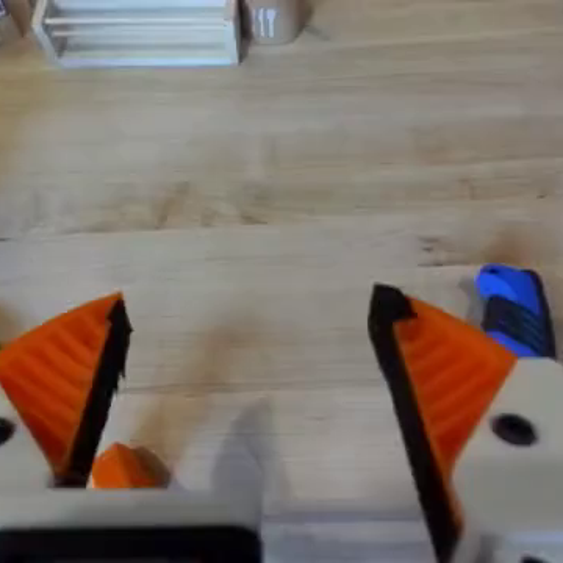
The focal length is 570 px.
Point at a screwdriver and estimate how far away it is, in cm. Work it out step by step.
Pixel: (512, 307)
Opposite edges: (483, 316), (548, 307)
Apparent size = sqrt((548 - 483)^2 + (316 - 307)^2) = 66 px
True size: about 4.3 cm
Depth = focal length * true size / apparent size = 570 * 4.3 / 66 = 37.1 cm
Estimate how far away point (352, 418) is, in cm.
40.5
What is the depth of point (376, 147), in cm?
47.7
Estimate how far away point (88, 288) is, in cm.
45.0
